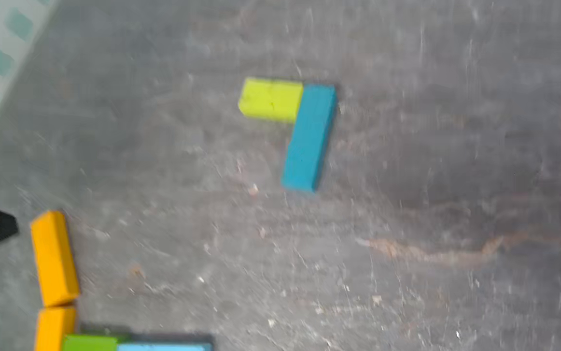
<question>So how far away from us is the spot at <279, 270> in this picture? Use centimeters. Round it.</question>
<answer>27 cm.</answer>
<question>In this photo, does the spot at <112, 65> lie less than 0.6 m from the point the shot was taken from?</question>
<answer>Yes.</answer>
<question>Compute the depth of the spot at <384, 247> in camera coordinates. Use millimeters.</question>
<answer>253 mm.</answer>
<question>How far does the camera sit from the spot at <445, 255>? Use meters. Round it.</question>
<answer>0.24 m.</answer>
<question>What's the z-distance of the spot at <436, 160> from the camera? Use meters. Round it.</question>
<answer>0.26 m.</answer>
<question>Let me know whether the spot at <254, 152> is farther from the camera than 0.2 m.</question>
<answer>Yes.</answer>
